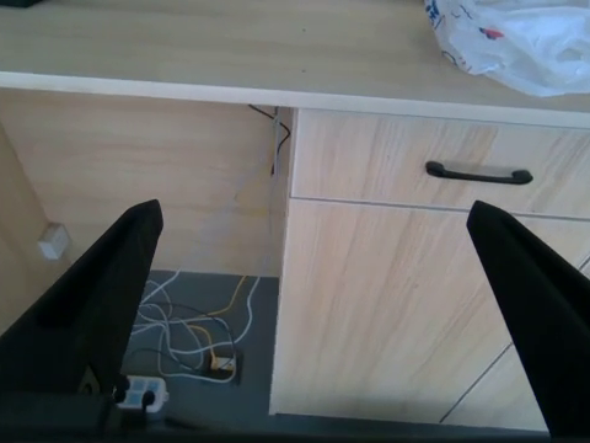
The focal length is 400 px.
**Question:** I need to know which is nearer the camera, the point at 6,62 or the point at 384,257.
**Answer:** The point at 6,62.

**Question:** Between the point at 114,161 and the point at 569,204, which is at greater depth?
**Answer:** The point at 114,161.

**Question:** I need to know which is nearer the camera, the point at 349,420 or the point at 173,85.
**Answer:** The point at 173,85.

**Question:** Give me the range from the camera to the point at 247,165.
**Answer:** 105.4 cm.

